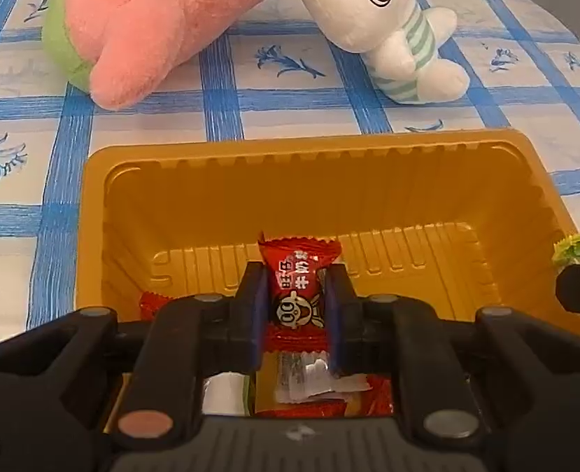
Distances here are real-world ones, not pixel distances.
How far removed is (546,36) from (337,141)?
1.346 ft

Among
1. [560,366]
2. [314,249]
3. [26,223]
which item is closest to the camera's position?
[560,366]

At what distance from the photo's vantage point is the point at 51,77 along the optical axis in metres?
0.392

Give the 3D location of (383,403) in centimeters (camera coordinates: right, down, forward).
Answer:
(4.5, 8.4, 24.9)

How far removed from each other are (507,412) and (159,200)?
238mm

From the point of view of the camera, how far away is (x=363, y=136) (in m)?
0.292

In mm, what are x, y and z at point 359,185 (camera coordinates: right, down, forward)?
(41, -30, 305)

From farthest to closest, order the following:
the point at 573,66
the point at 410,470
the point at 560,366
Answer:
the point at 573,66, the point at 560,366, the point at 410,470

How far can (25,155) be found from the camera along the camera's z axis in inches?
13.43

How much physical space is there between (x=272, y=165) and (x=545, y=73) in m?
0.366

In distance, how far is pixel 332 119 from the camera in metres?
0.402

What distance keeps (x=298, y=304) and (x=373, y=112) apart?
0.299 meters

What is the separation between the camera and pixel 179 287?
0.298 metres

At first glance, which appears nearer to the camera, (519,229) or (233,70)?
(519,229)

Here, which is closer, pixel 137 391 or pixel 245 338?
pixel 137 391

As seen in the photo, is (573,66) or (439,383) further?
(573,66)

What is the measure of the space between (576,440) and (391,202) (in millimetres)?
270

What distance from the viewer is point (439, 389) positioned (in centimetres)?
7.2

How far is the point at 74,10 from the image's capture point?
314 millimetres

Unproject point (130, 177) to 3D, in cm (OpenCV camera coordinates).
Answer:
(-8.5, -2.9, 26.7)

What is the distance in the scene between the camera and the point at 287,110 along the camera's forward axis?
40.2 centimetres

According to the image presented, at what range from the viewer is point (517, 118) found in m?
0.430

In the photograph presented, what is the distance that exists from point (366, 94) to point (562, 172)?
18.2cm
